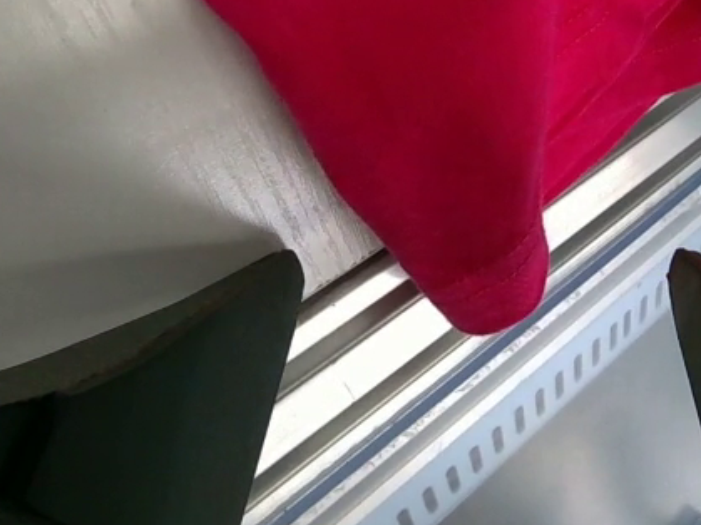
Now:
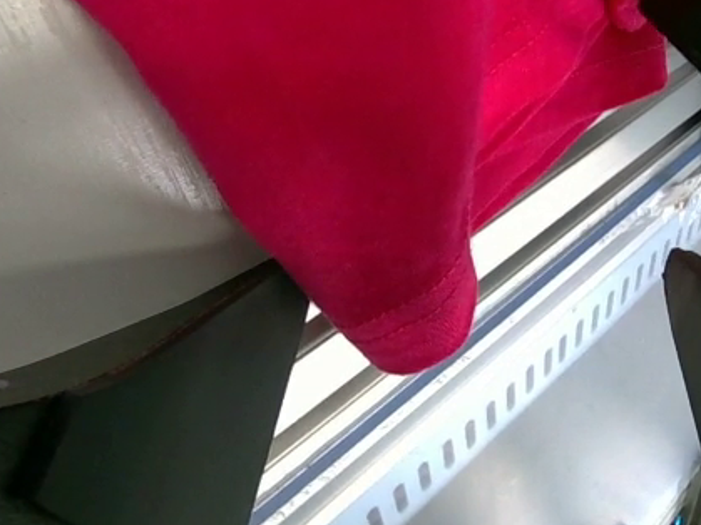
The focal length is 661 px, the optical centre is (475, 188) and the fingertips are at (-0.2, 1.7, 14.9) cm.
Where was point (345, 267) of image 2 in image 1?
[431, 235]
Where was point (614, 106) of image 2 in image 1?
[673, 90]
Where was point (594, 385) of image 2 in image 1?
[661, 360]
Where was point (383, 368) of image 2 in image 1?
[464, 330]
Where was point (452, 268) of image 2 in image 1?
[526, 235]
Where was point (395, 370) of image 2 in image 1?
[475, 331]
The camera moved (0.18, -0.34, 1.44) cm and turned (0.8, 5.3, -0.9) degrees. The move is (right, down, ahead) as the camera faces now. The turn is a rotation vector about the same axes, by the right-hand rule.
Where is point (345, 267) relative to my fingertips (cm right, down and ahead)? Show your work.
In image 1: (431, 235)
Lens distortion: small, but there's too little parallax to triangulate reliably
Estimated depth ≈ 13.0 cm
Right of the camera = (x - centre x) · depth / focal length = (345 - 475) · 13.0 / 661 = -2.6 cm
Down from the camera = (y - centre y) · depth / focal length = (267 - 188) · 13.0 / 661 = 1.6 cm
Offset = (right, down, depth) - fingertips = (-2.6, 1.6, 13.0) - (-0.2, 1.7, 14.9) = (-2.4, -0.1, -1.9) cm
Between the fingers? maybe
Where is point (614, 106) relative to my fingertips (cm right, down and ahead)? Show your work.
In image 1: (673, 90)
Lens distortion: small
Corrected for the turn = (673, 90) rotated by (-0.8, -5.3, 0.9) degrees = (609, 104)
Parallax in x = 609 - 614 = -5 px, too small to triangulate
Estimated depth ≈ 19.4 cm
Right of the camera = (x - centre x) · depth / focal length = (614 - 475) · 19.4 / 661 = 4.1 cm
Down from the camera = (y - centre y) · depth / focal length = (106 - 188) · 19.4 / 661 = -2.4 cm
Offset = (right, down, depth) - fingertips = (4.1, -2.4, 19.4) - (-0.2, 1.7, 14.9) = (4.3, -4.1, 4.5) cm
Between the fingers? no
